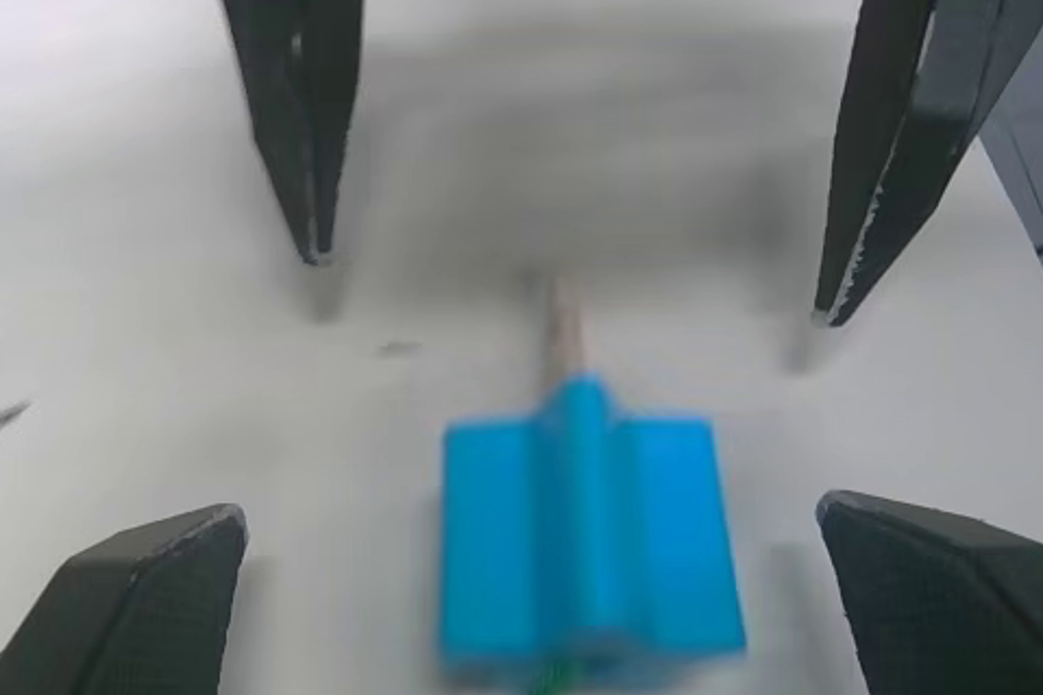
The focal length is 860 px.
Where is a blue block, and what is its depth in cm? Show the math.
Position in the image: (584, 528)
Edges: (443, 531), (726, 531)
Apparent size = 726 - 443 = 283 px
True size ≈ 3.1 cm
Distance from the camera = focal length * true size / apparent size = 860 * 3.1 / 283 = 9.4 cm
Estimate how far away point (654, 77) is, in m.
0.157
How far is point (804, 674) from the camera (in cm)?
10.5
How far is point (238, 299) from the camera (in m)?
0.138
